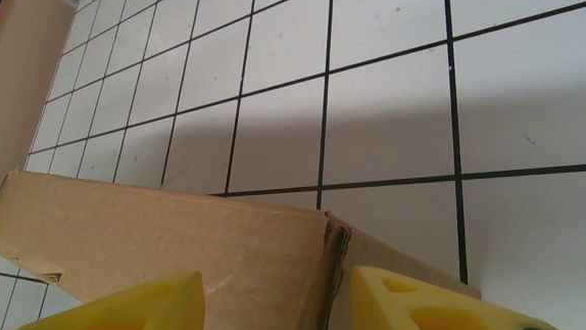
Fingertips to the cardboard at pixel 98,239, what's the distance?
0.116 metres.
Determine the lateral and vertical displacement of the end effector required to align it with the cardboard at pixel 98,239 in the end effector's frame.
0.077 metres to the left / 0.046 metres down.
